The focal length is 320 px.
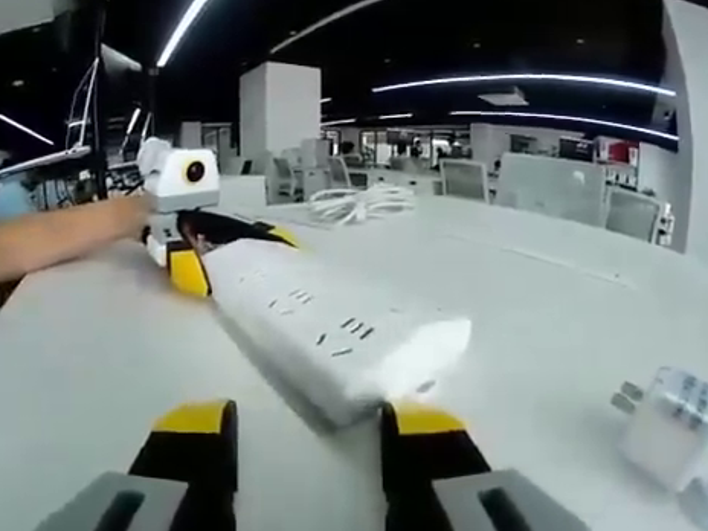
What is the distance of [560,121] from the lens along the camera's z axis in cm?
406.0

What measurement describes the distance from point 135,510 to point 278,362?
11.1 cm

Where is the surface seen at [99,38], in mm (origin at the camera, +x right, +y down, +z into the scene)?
(-721, -695, 547)

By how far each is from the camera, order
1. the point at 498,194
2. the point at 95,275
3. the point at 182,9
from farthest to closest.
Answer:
1. the point at 182,9
2. the point at 498,194
3. the point at 95,275

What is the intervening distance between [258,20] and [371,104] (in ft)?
8.48

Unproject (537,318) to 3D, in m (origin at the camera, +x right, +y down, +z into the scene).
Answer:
(0.145, 0.040, 0.220)

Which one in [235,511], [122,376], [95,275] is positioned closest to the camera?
[235,511]

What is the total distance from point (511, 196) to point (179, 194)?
1.25 meters

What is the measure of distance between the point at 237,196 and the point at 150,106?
929 mm

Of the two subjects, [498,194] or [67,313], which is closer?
[67,313]

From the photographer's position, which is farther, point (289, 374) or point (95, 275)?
point (95, 275)

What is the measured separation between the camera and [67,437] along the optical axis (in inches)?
3.34

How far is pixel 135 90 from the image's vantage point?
138.2 centimetres

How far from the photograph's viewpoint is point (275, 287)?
19.9cm

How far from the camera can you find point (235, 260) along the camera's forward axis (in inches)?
9.90

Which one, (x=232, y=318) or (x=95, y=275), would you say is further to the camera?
(x=95, y=275)

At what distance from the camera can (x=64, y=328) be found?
167 millimetres

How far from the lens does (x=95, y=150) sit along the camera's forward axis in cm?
65.5

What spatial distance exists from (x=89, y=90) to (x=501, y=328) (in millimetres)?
946

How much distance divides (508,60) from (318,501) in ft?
17.04

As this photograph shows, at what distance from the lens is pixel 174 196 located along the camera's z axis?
0.28 meters

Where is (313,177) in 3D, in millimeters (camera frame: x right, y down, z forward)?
(-481, -1082, 3846)

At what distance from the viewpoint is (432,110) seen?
5020mm
